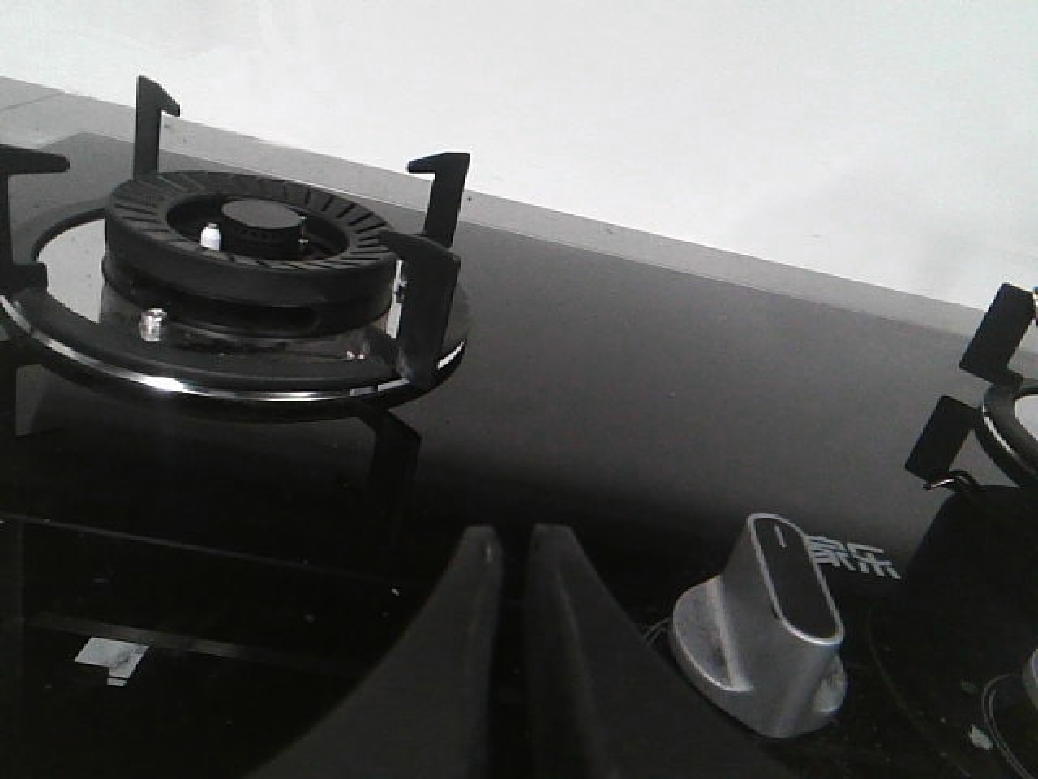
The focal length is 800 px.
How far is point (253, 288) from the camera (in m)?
0.28
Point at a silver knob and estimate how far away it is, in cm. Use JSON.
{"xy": [771, 625], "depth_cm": 17.0}
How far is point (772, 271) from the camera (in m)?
0.59
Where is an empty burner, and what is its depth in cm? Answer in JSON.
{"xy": [245, 276], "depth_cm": 27.7}
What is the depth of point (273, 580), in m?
0.20
